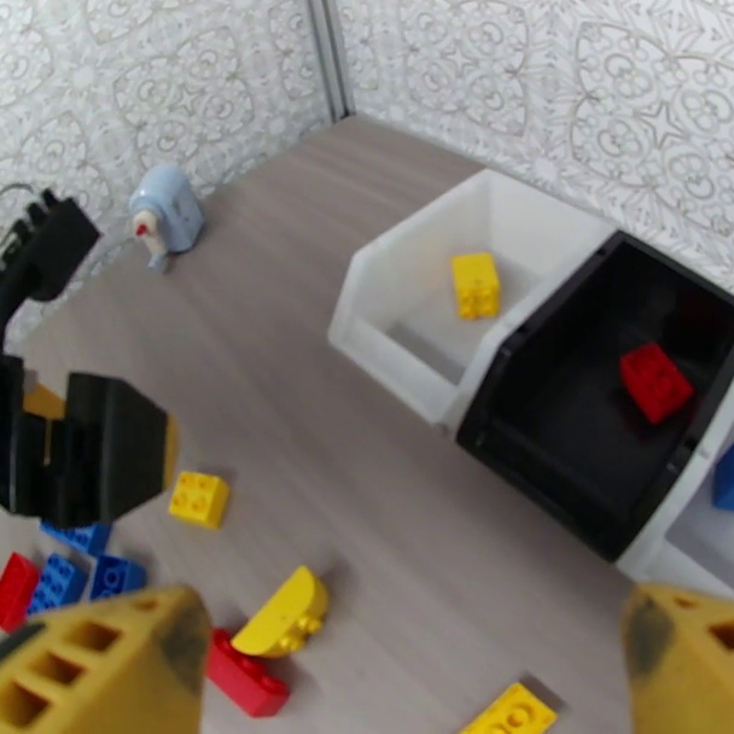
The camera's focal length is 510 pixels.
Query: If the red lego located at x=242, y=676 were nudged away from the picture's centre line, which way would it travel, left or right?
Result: left
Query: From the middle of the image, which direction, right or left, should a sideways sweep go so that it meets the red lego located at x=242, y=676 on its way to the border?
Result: left
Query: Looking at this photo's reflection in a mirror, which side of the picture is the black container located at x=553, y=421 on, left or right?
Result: left
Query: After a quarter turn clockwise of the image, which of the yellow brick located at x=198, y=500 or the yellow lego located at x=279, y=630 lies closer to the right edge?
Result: the yellow brick
